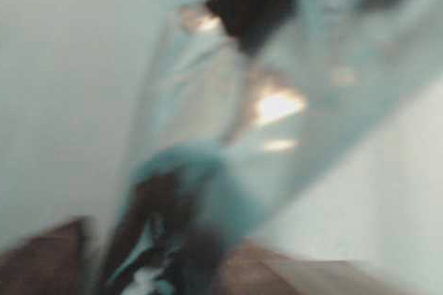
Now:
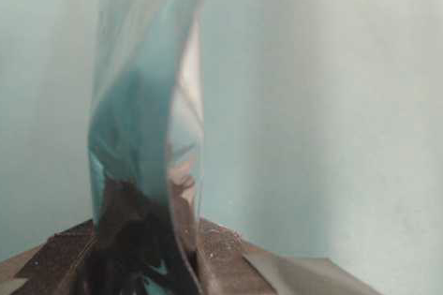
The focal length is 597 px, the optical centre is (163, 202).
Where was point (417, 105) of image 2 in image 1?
[368, 191]
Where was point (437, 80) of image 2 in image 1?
[388, 171]
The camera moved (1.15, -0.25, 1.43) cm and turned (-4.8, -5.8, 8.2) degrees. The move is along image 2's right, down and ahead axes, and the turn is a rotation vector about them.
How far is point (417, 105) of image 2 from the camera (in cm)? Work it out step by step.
Same point in image 1: (368, 191)
Lens distortion: small
Without the rotation = (368, 191) rotated by (4.8, 5.8, -8.2) degrees = (432, 104)
Parallax in x = 432 - 417 = 15 px
Pixels from centre = 432 - 163 = 269 px
Depth = (focal length × move right - pixels from centre × move ahead) / parallax = (597 × 1.15 - 269 × 1.43) / 15 = (686.55 - 384.67) / 15 = 301.88 / 15 = 20.1 cm
